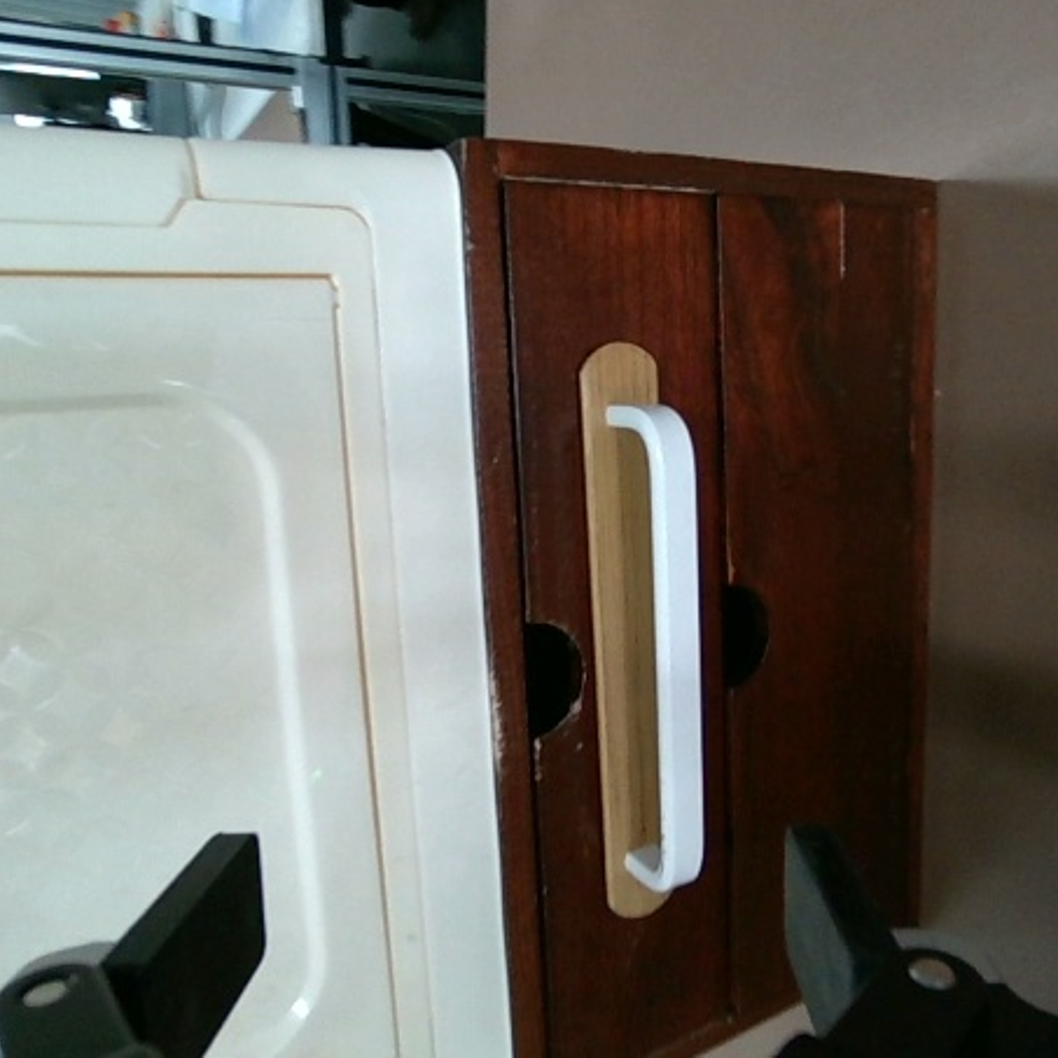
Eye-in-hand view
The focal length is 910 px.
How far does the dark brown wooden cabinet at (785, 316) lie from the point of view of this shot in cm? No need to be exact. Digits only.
34

